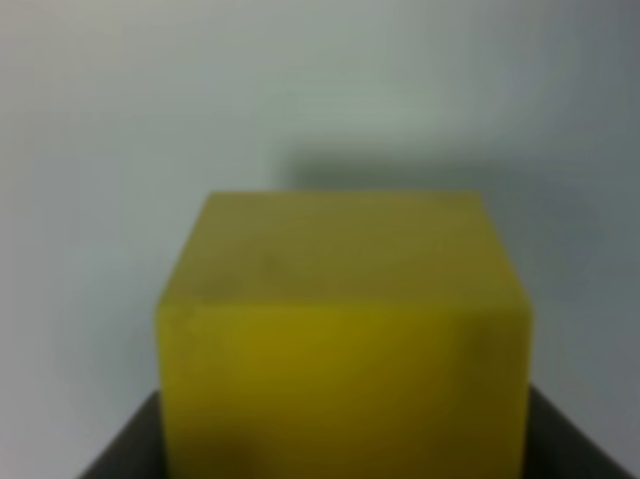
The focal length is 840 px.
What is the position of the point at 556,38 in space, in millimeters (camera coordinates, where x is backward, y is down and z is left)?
(-141, -33, -39)

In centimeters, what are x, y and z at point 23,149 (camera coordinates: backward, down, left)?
(-15.3, -1.6, 5.4)

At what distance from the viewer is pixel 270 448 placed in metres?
0.103

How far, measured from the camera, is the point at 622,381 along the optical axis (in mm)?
163

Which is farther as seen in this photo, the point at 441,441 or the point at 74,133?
the point at 74,133

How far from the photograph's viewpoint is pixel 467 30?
14.2 cm

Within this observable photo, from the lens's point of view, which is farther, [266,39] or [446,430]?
[266,39]

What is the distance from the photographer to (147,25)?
14.4 centimetres

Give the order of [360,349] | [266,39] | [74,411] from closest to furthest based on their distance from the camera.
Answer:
[360,349] → [266,39] → [74,411]

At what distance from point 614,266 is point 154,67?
0.089 metres

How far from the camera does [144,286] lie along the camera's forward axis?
0.163 meters

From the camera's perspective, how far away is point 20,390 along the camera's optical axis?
17.1cm

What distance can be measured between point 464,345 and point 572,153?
6.3cm

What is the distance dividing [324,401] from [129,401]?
81 mm

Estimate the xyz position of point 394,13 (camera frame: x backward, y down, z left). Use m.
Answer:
(-0.142, -0.038, -0.012)

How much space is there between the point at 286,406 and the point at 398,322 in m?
0.017

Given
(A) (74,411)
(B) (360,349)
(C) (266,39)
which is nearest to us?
(B) (360,349)

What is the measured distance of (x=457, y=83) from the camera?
5.69 inches

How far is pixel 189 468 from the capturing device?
0.343ft

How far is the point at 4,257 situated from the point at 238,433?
7.6 cm

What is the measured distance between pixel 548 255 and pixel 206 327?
7.9cm

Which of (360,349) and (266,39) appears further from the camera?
(266,39)

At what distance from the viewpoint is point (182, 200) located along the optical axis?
6.06 inches
